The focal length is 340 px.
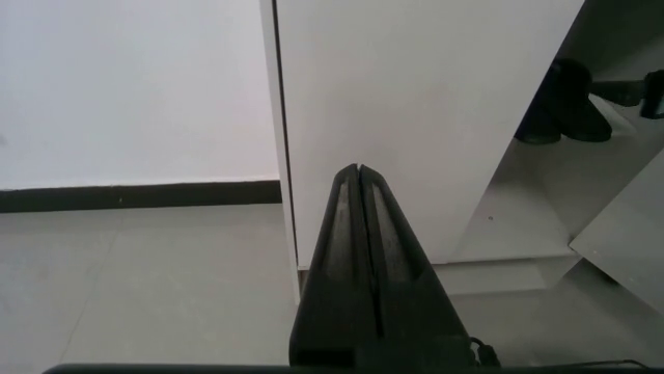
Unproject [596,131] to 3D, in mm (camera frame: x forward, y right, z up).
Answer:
(479, 386, 87)

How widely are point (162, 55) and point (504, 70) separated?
1.804 ft

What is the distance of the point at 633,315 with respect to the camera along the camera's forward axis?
0.729 m

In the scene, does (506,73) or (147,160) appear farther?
(147,160)

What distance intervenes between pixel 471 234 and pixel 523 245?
0.330 ft

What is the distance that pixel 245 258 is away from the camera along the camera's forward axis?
2.495 ft

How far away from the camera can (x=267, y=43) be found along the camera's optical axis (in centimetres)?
29.9

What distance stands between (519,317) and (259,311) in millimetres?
553

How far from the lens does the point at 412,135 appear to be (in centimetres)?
38.8

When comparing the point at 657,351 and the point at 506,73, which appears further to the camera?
the point at 657,351

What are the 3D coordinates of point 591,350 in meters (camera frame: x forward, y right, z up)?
(0.679, 0.539, -0.324)

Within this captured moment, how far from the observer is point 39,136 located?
2.250 feet

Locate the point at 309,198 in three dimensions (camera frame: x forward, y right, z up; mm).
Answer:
(450, -25, -10)

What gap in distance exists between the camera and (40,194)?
0.775 m

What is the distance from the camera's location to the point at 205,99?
65.6 cm

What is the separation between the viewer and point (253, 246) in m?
0.778

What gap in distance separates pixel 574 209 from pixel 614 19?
0.342 m

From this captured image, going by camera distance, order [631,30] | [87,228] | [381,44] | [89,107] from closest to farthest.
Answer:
[381,44] < [631,30] < [89,107] < [87,228]

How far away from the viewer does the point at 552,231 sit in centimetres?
66.6

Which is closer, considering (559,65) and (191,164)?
(559,65)

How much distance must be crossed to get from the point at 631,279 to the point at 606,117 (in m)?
0.272

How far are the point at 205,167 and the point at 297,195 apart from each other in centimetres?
41.4

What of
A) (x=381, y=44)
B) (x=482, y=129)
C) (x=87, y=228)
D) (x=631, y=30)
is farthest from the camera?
(x=87, y=228)
